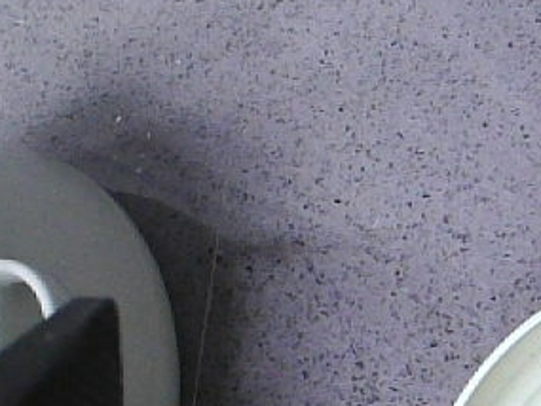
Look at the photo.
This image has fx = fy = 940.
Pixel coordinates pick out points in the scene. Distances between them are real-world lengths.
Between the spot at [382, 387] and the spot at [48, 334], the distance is 274 mm.
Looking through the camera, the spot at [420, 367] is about 361 mm away.
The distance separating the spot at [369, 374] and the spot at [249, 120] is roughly 135 mm.
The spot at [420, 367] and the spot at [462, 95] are 112 mm apart.
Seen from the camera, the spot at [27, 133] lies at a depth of 516 mm.
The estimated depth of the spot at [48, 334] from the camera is 108 mm.
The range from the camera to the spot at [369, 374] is 372 mm.
